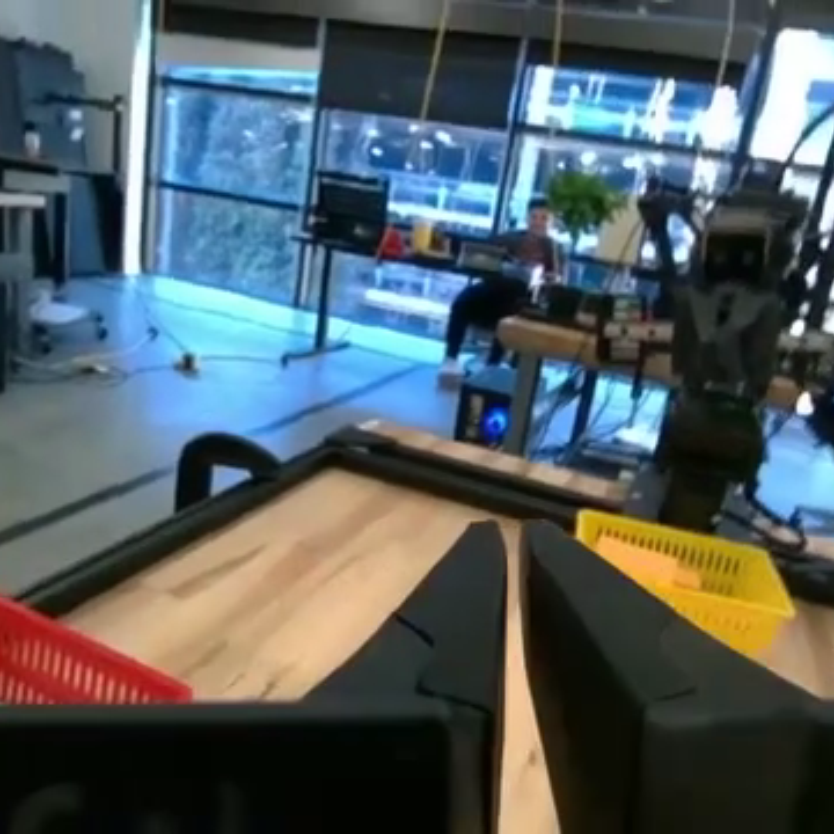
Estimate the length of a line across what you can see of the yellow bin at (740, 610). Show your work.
Physical span ≈ 15.4 cm
Edge pixels: (624, 517), (784, 624)
Apparent span = √((784 - 624)² + (624 - 517)²) = 192 px
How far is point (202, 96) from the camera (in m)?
4.764
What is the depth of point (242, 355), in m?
4.510
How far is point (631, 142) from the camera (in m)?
3.996
